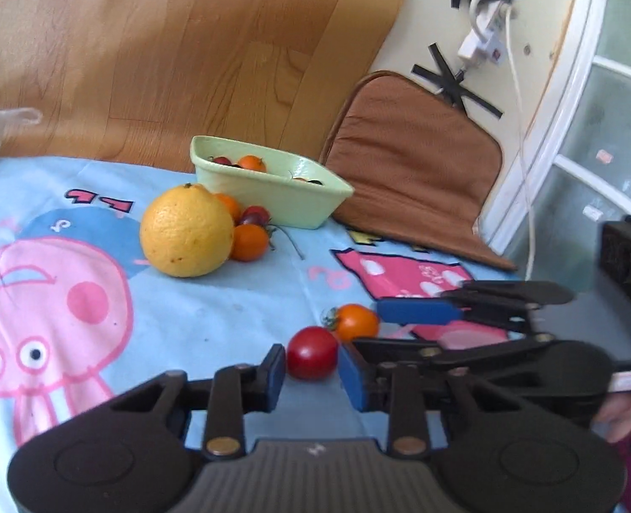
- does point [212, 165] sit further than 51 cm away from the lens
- No
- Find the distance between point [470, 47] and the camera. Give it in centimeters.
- ~38.0 cm
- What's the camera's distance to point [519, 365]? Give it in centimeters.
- ~11.4 cm
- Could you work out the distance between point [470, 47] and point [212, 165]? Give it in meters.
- ~0.444 m
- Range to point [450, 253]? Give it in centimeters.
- ~41.0 cm
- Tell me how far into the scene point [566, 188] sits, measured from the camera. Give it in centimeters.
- ~47.4 cm
